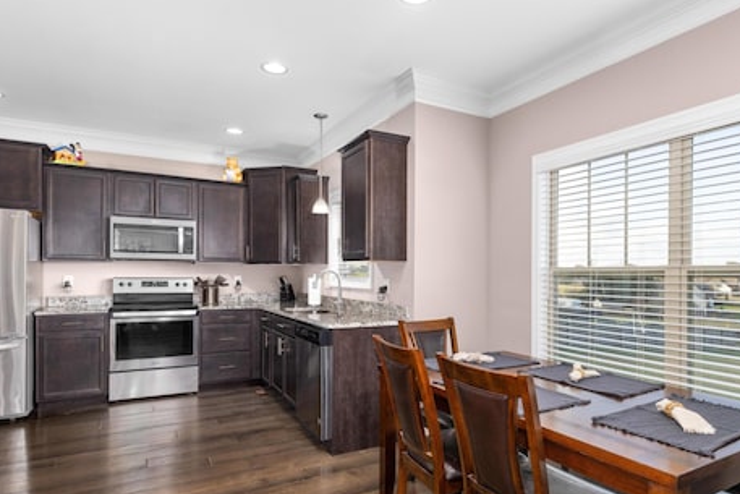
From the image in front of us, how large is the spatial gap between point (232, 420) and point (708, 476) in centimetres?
367

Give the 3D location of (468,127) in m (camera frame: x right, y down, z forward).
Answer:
(0.82, -0.97, 3.82)

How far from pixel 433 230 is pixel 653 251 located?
154 cm

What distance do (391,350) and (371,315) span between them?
84.8 inches

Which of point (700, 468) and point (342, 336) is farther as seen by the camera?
point (342, 336)

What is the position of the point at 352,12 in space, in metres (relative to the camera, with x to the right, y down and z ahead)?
(-0.09, -1.34, 2.79)

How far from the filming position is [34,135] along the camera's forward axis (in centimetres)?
506

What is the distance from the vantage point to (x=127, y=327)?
15.5ft

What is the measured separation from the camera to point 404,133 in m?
3.78

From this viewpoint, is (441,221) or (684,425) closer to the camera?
(684,425)

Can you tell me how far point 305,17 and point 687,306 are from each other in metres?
2.75

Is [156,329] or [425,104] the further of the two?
[156,329]

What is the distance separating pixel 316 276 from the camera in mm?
4718

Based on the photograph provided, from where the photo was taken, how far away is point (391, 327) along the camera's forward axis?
351 cm

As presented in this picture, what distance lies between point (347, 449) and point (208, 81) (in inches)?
120

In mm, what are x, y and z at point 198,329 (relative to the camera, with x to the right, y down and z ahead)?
(-1837, 909, 5069)

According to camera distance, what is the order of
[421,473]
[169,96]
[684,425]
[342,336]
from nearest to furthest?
[684,425]
[421,473]
[342,336]
[169,96]

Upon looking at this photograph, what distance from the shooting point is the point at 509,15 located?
8.99 ft

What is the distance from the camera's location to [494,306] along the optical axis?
3724 millimetres

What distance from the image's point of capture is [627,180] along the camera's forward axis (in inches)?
110

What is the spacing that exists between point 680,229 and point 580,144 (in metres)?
0.87

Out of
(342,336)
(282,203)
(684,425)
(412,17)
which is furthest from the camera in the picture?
(282,203)

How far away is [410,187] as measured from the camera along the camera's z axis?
12.0 ft
